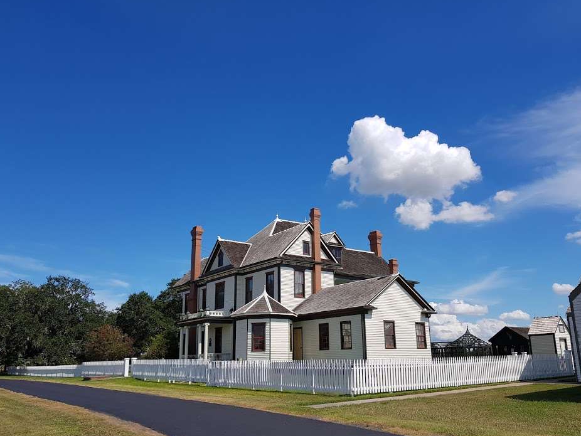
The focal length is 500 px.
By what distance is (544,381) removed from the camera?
27400 millimetres

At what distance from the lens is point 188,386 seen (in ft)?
97.1

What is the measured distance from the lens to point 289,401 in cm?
1849

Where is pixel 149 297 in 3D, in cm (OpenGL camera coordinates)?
(-1911, -1073, -6747)

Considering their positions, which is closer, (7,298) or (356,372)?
(356,372)

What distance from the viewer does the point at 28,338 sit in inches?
2332

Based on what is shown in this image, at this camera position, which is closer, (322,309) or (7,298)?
(322,309)

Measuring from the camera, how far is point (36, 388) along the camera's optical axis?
93.6 ft

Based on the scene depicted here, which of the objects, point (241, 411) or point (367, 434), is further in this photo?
point (241, 411)

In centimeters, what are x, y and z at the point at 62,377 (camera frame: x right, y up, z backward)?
(-2191, -1534, -4797)

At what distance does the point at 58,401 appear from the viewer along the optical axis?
65.5 feet

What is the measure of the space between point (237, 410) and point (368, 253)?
1302 inches

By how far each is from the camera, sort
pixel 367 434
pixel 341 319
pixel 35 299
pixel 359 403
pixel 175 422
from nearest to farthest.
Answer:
1. pixel 367 434
2. pixel 175 422
3. pixel 359 403
4. pixel 341 319
5. pixel 35 299

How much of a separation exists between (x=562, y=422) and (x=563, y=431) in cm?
152

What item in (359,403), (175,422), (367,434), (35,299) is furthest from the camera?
(35,299)

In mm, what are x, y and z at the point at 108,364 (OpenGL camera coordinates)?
(-15189, -12266, -41587)

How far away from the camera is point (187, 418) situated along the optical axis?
14.1 meters

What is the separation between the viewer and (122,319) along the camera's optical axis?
216 feet

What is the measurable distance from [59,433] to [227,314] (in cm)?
2810

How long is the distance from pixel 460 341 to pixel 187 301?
90.6 ft

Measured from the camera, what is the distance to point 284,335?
33.6 meters

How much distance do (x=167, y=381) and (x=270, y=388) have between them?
1223 cm

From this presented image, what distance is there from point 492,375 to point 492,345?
30.8 meters
